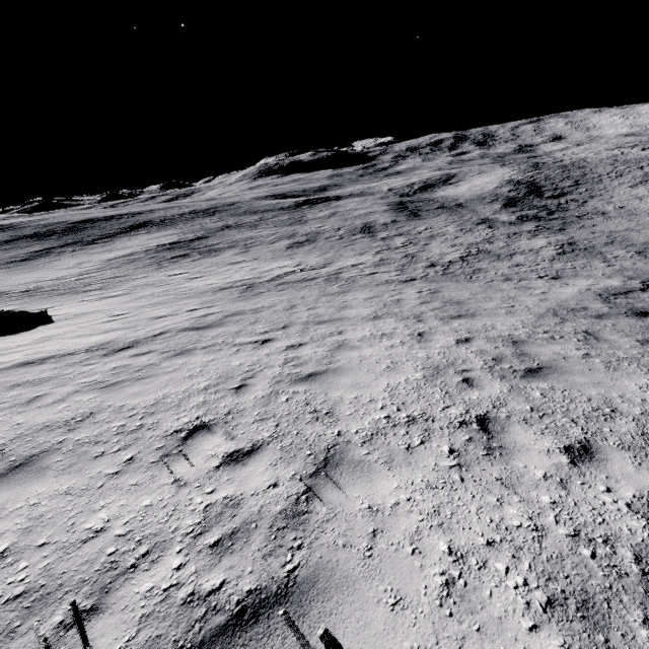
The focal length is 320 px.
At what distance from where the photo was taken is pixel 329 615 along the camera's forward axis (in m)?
2.32

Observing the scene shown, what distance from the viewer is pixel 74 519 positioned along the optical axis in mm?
3383

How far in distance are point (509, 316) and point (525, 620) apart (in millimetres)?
8996

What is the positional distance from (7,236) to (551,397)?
257 feet

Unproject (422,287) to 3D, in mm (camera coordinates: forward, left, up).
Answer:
(14570, -4394, 1662)

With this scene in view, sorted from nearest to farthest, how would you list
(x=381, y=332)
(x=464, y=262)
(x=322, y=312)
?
(x=381, y=332) < (x=322, y=312) < (x=464, y=262)

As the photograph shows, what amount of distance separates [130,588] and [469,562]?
9.02 feet

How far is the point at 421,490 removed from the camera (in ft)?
11.0

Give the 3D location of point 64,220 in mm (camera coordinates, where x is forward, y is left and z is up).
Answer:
(64750, 51901, 20740)

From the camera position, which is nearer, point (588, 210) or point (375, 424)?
point (375, 424)

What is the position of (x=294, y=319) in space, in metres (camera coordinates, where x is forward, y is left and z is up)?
(10.84, 1.00, 0.15)

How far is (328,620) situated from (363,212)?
45.7 m

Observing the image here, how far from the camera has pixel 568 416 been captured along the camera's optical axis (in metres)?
4.58

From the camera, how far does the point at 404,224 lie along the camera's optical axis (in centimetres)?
3450

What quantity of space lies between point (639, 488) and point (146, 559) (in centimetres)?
480

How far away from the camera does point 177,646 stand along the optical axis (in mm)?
2223

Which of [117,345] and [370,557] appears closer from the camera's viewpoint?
[370,557]

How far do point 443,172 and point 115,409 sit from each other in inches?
3298

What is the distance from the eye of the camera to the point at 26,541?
3.18 meters

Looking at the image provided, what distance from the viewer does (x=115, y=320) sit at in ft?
42.5

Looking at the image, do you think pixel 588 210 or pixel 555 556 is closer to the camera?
pixel 555 556

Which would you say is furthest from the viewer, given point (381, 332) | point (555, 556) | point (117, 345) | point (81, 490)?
point (117, 345)

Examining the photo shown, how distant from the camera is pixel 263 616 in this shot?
2357 millimetres
